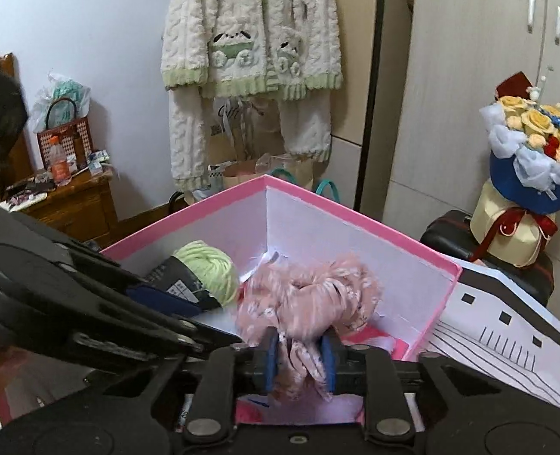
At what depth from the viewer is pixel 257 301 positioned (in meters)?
0.150

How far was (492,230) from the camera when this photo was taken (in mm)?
569

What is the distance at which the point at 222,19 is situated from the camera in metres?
0.738

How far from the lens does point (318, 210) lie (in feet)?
0.929

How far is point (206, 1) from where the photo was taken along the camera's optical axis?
68.9 centimetres

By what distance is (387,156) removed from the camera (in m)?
1.109

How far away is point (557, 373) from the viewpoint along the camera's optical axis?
22.8 centimetres

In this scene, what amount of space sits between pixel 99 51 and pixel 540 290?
1687 mm

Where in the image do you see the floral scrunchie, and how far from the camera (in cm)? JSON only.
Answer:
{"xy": [315, 296], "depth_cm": 13.4}

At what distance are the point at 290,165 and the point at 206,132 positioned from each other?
32.5 cm

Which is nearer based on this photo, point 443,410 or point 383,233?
point 443,410

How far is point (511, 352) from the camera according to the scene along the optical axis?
261 mm

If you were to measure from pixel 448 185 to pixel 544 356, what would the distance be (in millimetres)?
659

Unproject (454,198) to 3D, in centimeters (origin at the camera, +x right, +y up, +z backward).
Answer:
(49.8, 9.6, -82.5)

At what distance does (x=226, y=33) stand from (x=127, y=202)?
40.51 inches

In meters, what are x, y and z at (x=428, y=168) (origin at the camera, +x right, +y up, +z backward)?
(0.426, 0.180, -0.852)

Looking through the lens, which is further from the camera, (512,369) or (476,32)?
(476,32)

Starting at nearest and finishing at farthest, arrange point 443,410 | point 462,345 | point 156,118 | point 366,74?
point 443,410, point 462,345, point 366,74, point 156,118
